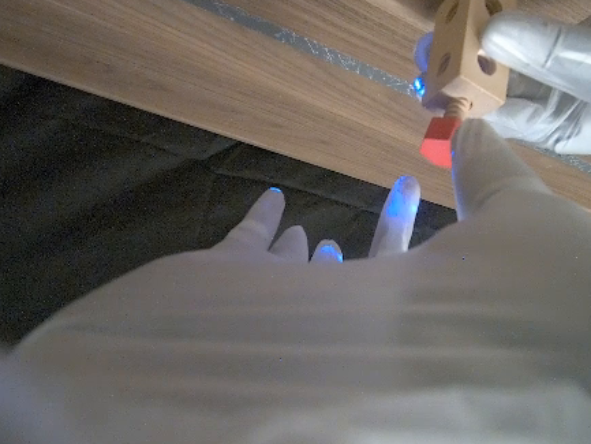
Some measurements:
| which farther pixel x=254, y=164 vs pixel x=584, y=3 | pixel x=254, y=164 |
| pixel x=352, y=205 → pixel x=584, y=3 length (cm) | 43 |
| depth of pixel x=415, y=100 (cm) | 36 |
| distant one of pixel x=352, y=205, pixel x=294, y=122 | pixel x=352, y=205 |
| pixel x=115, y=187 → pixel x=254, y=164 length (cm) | 21 |
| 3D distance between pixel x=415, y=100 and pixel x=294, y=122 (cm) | 19 |
